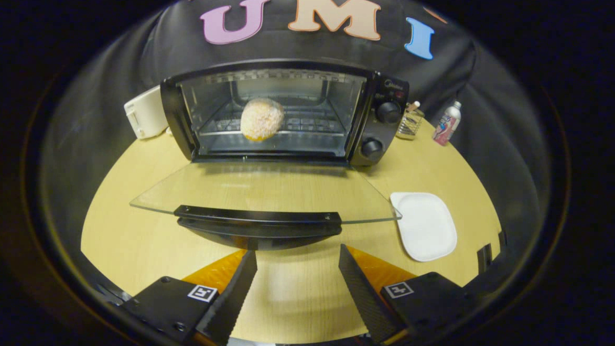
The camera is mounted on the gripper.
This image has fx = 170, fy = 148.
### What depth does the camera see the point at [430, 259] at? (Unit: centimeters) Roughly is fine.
18 centimeters

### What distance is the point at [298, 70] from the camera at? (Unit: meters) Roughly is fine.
0.16 meters

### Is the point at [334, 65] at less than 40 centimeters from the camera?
yep

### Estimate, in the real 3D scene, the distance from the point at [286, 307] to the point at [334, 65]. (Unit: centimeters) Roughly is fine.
33 centimeters

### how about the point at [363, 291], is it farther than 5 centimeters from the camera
yep

